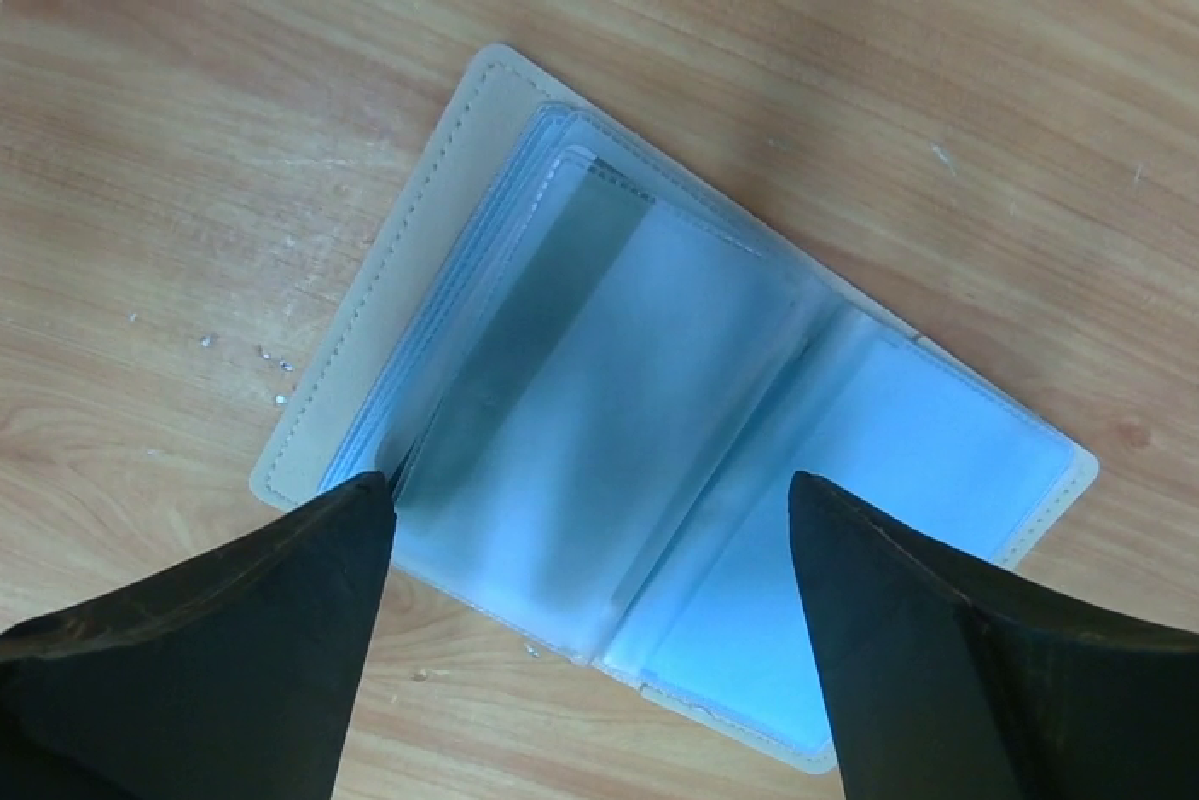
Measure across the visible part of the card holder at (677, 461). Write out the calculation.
True span: about 10.4 cm
Edges: (529, 637), (798, 249)
Span in the image = sqrt((798 - 529)^2 + (637 - 249)^2) = 472 px
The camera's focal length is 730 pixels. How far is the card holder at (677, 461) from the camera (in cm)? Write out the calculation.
Distance = focal length * true span / span in the image = 730 * 10.4 / 472 = 16.1 cm
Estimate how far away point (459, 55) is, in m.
0.133
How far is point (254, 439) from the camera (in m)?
0.155
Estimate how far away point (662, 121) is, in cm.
13.9
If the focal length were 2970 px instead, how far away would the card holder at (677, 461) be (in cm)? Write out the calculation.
Distance = focal length * true span / span in the image = 2970 * 10.4 / 472 = 65.4 cm
